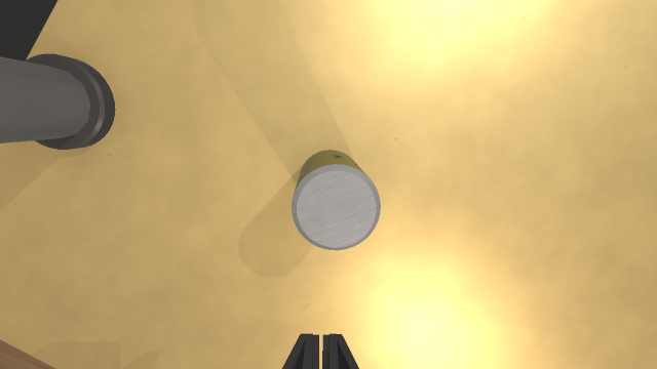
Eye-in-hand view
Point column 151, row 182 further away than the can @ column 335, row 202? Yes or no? Yes
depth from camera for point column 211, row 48 Around 33.1 cm
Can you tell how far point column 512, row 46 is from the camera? Around 34.2 cm
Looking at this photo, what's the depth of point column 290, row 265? Around 37.9 cm
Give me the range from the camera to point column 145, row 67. Around 33.2 cm
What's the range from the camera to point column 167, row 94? Around 33.8 cm
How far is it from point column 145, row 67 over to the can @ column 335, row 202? Around 24.6 cm
